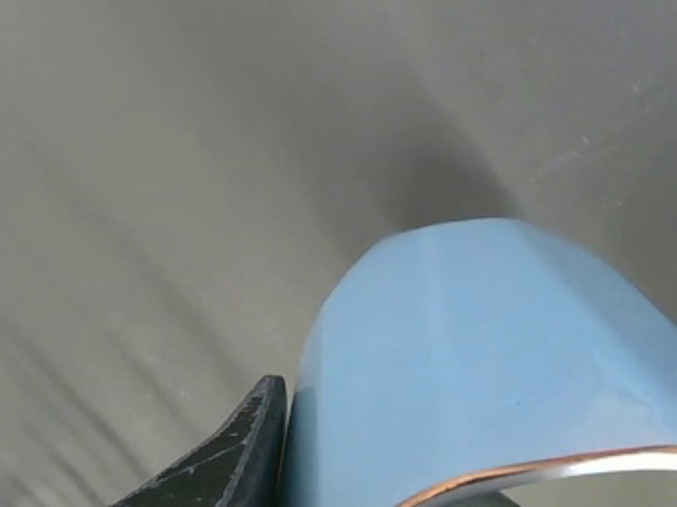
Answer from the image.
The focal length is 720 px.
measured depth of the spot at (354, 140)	0.204 metres
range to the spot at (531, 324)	0.120 metres
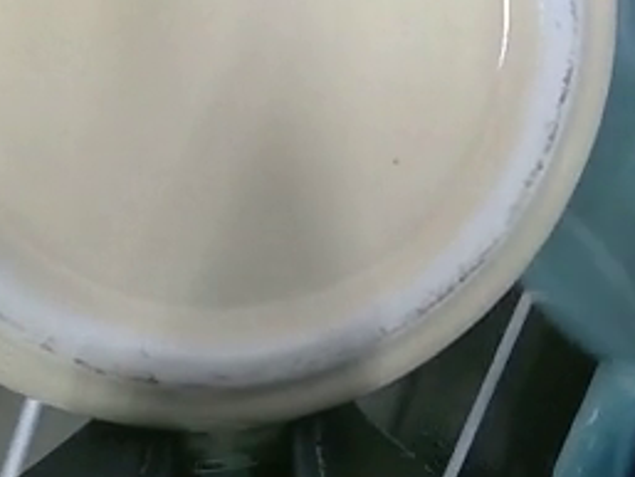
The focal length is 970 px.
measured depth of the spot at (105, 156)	0.092 metres
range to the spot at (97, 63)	0.091 metres
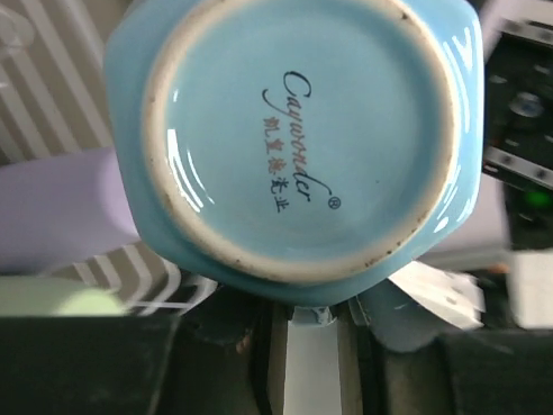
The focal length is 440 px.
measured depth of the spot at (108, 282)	0.422 metres
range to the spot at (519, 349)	0.032 metres
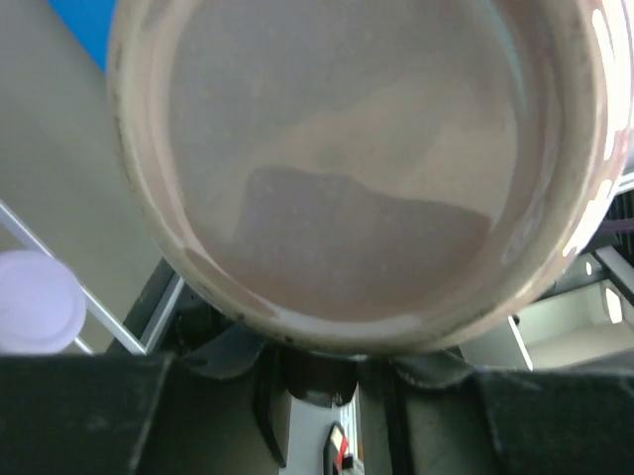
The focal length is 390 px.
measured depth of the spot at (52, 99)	0.461 metres
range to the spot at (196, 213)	0.091 metres
